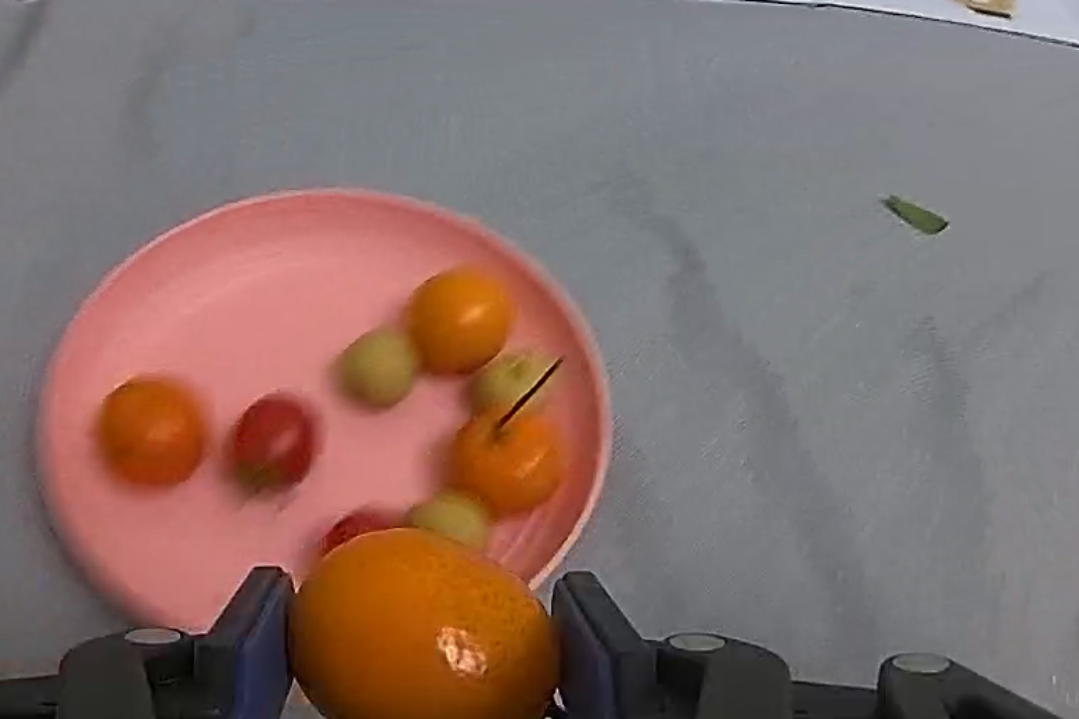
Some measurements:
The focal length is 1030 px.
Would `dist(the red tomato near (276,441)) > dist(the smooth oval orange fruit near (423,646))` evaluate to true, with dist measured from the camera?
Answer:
yes
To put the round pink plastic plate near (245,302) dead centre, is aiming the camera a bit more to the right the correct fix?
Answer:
no
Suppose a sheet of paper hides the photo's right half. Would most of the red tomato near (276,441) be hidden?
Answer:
no
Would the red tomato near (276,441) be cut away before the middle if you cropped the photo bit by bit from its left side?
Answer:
yes
